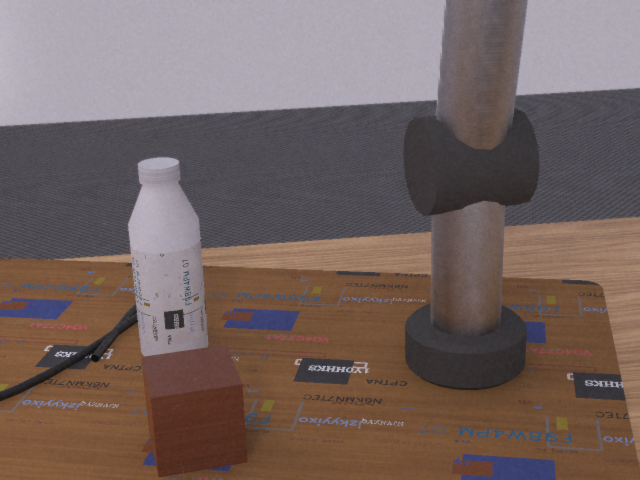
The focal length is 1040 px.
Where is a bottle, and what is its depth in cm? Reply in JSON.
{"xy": [167, 262], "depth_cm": 76.0}
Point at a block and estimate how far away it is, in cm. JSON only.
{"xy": [194, 410], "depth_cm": 63.5}
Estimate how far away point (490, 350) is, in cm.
72.3
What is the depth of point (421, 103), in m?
5.305
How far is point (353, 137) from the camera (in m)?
4.733
